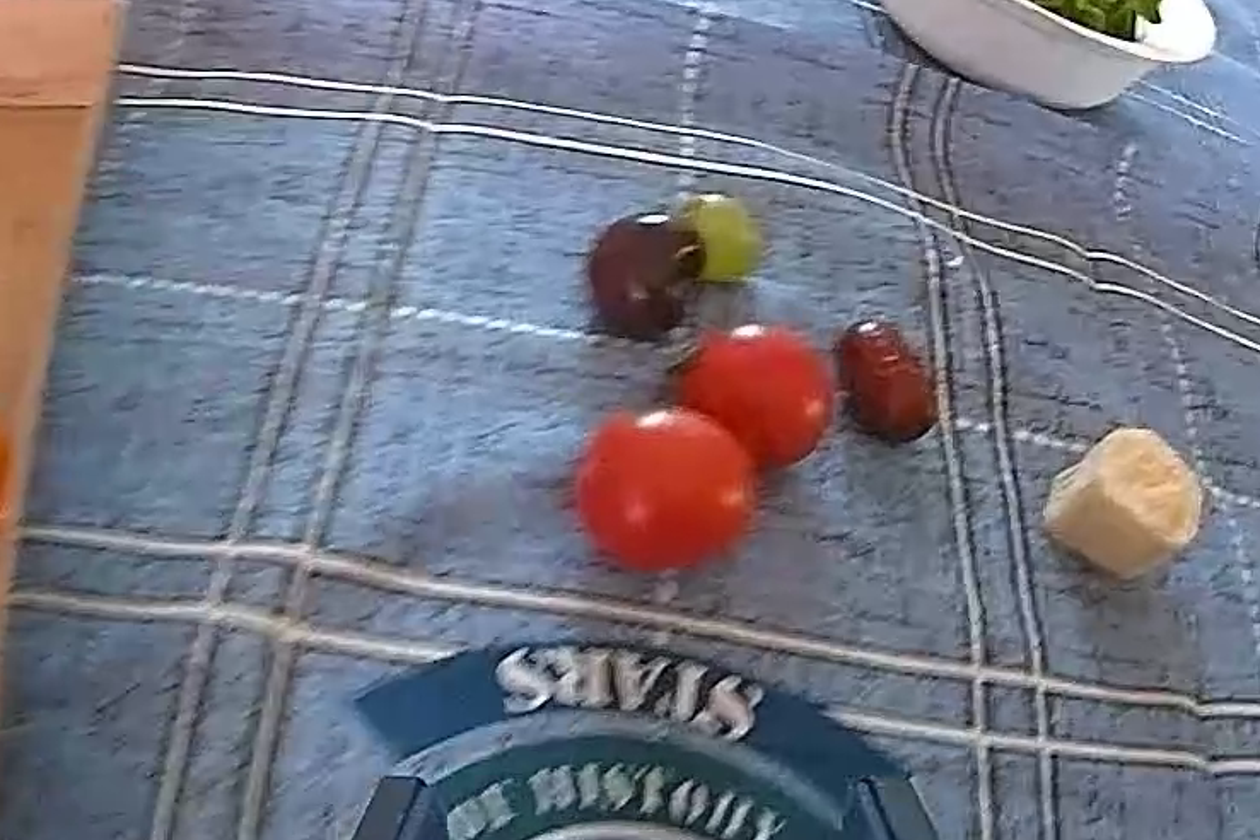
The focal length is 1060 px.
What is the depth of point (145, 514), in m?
0.198
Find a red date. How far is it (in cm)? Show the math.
Position in the image: (881, 379)
Edges: (870, 320), (902, 442)
Size in pixels = sqrt((902 - 870)^2 + (442 - 320)^2) = 126 px
True size: about 3.1 cm
Distance from the camera = focal length * true size / size in pixels = 1060 * 3.1 / 126 = 26.1 cm
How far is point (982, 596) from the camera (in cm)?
23.1
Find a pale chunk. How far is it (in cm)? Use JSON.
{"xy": [1122, 502], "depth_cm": 22.6}
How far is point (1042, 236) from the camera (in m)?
0.310
